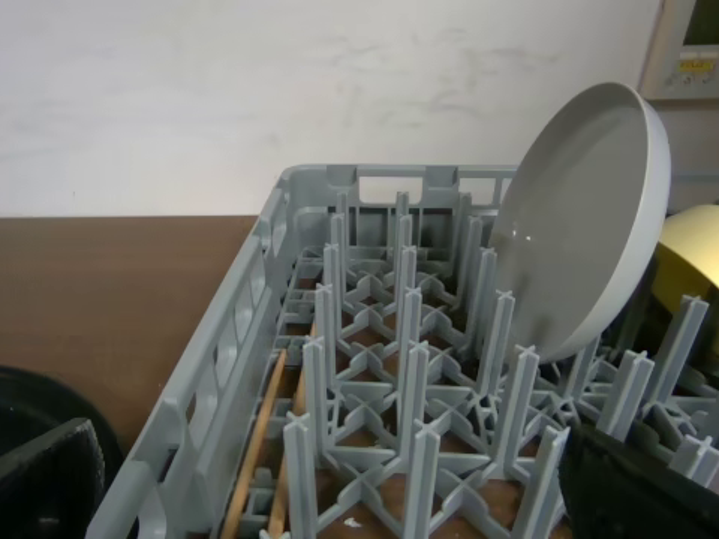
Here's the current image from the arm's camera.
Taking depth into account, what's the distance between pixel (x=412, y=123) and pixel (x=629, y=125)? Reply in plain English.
The 3D distance between pixel (x=412, y=123) and pixel (x=629, y=125) comes to 13.3 inches.
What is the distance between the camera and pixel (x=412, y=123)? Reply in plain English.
Seen from the camera, pixel (x=412, y=123) lies at a depth of 23.4 inches.
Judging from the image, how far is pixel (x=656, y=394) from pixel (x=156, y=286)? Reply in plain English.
The direct distance between pixel (x=656, y=394) and pixel (x=156, y=286) works out to 17.0 inches.
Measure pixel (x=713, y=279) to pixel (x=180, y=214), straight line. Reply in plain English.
The direct distance between pixel (x=713, y=279) and pixel (x=180, y=214) works out to 22.3 inches.
